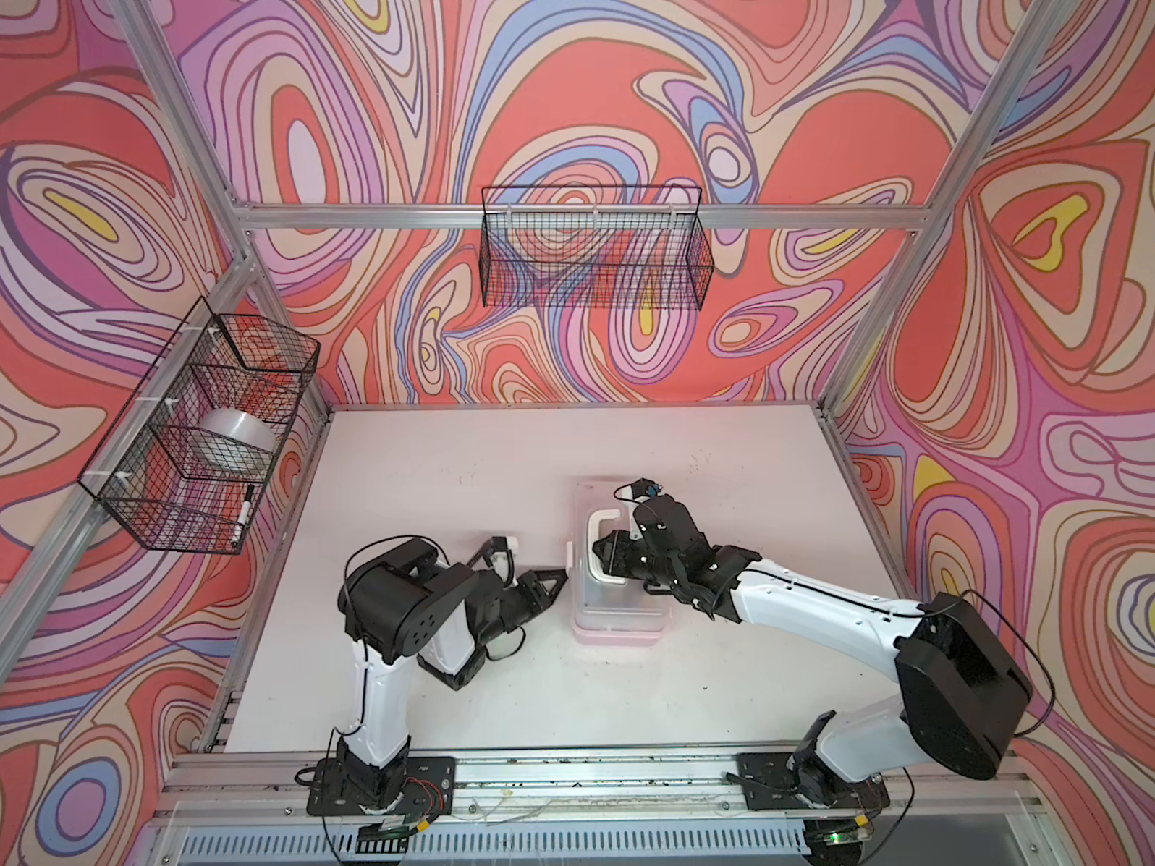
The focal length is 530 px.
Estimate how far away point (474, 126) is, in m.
0.849
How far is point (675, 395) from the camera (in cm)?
125.8
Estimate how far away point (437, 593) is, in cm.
55.1
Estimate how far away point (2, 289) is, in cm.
54.2
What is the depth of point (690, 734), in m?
0.797
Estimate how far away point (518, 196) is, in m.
0.926
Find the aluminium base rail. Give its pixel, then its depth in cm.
(533, 804), 73.6 cm
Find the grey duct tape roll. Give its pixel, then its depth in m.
(246, 427), 0.751 m
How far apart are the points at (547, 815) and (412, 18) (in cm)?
112.4
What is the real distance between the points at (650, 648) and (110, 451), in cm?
80.9
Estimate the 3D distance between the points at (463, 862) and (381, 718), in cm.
26.4
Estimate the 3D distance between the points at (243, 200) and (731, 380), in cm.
103.7
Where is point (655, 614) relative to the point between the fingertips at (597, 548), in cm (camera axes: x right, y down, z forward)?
8.2, 8.9, -6.2
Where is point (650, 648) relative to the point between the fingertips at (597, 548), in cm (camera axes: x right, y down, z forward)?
8.9, 16.6, 1.1
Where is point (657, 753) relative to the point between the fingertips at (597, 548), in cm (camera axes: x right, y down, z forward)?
8.2, 28.7, -8.2
